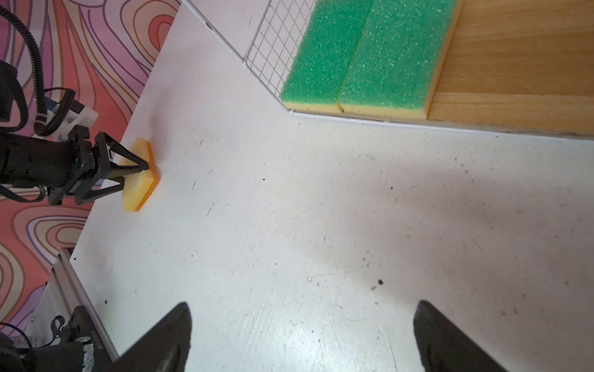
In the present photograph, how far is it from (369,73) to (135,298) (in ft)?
1.326

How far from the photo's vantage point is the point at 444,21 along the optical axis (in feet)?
0.570

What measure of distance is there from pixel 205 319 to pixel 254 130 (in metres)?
0.211

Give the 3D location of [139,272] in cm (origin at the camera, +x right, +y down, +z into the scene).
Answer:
(-23.5, 11.9, 35.8)

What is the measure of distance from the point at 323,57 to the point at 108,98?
56.9 centimetres

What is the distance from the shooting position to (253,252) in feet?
0.827

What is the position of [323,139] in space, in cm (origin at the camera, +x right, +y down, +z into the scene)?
(2.7, -4.5, 24.3)

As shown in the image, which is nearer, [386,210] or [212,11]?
[386,210]

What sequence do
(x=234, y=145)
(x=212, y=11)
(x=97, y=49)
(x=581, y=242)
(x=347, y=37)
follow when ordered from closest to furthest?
(x=581, y=242), (x=347, y=37), (x=234, y=145), (x=212, y=11), (x=97, y=49)

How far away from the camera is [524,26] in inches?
6.31

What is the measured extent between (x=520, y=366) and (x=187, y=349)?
0.571 ft

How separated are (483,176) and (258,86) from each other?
276mm

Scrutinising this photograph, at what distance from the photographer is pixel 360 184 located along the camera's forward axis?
0.209 m

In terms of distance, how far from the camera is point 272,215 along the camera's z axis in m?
0.252

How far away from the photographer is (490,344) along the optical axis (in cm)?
13.9

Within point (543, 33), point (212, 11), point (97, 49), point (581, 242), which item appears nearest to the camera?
point (581, 242)

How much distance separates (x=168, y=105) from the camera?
1.500ft

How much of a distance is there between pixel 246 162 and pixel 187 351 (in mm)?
221

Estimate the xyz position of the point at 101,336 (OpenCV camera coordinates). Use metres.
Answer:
(-0.291, 0.209, 0.361)

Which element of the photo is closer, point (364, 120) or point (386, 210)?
point (386, 210)

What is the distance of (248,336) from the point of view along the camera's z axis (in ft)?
0.750

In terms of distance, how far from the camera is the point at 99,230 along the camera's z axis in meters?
0.469

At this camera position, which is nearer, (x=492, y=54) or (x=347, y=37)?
(x=492, y=54)
